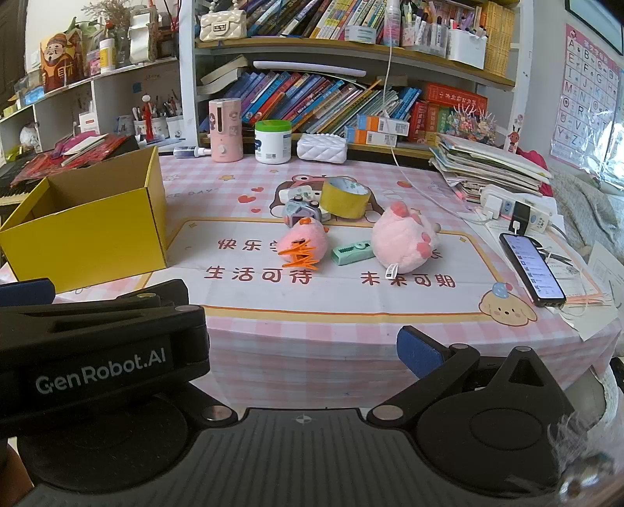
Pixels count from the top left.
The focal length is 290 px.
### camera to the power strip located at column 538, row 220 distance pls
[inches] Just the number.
18.2

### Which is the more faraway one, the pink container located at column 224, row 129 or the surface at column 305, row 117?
surface at column 305, row 117

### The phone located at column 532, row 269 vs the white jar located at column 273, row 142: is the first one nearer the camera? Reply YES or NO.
YES

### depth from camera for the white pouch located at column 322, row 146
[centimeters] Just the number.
68.0

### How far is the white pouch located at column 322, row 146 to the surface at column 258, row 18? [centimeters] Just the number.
42.5

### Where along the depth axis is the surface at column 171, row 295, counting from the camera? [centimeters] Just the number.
11.5

